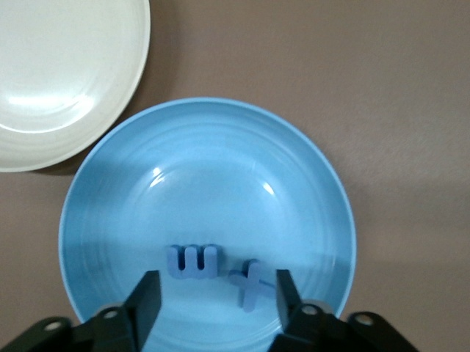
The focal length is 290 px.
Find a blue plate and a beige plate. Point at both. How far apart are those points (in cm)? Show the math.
Blue plate: at (205, 168), depth ≈ 20.7 cm
Beige plate: at (59, 65), depth ≈ 21.2 cm
Gap in the image plane ≈ 13.5 cm
Depth gap = 21.2 - 20.7 = 0.5 cm
Distance = √(gap in the image plane² + depth gap²) = √(13.5² + 0.5²) = 13.5 cm
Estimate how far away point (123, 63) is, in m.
0.202
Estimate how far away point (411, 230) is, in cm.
20.6
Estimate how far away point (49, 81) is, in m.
0.213
